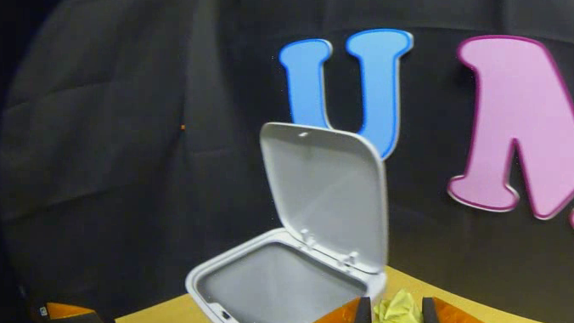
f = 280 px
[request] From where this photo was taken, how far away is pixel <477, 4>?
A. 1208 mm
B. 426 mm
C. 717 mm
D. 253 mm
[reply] D
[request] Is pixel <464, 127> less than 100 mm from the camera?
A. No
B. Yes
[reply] A
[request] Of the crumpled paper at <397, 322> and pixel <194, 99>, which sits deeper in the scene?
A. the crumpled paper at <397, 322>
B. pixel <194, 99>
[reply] B
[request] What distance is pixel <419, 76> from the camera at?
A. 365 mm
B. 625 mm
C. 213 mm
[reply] A
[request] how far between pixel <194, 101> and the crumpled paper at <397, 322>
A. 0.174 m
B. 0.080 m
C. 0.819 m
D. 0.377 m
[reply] C
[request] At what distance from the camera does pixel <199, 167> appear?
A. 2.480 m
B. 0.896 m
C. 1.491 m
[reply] B
